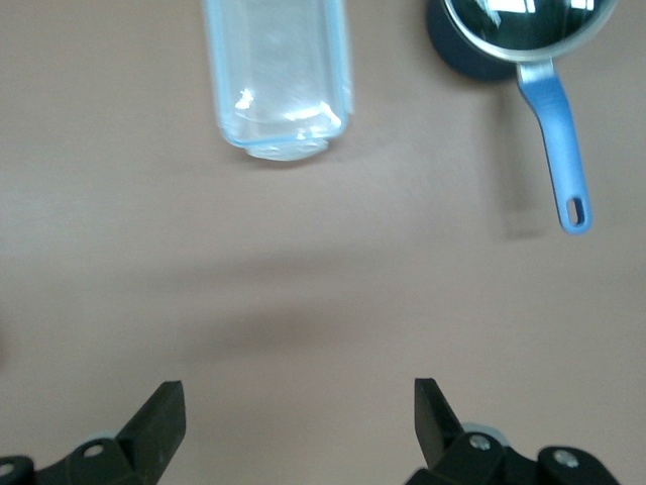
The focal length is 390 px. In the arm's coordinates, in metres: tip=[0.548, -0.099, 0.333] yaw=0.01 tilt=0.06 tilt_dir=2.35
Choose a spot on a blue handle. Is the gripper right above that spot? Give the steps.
Blue handle: at (539, 83)
Spot straight below the gripper: (326, 273)
Gap right in the image ≈ 0.217 m
Gap up in the image ≈ 0.203 m
Image right, in the arm's axes = (cos(yaw), sin(yaw)) = (cos(0.01), sin(0.01)) = (1.000, 0.010)
Image up, in the arm's axes = (-sin(yaw), cos(yaw)) = (-0.010, 1.000)
Move = gap right × image right + gap up × image up = 0.217 × (1.000, 0.010) + 0.203 × (-0.010, 1.000) = (0.215, 0.205) m
Goal = tip + move = (0.548, -0.099) + (0.215, 0.205) = (0.763, 0.106) m
Distance to move = √(0.215² + 0.205²) = 0.297 m
Lined up (within 0.02 m)? 0.297 ≥ 0.02, so no
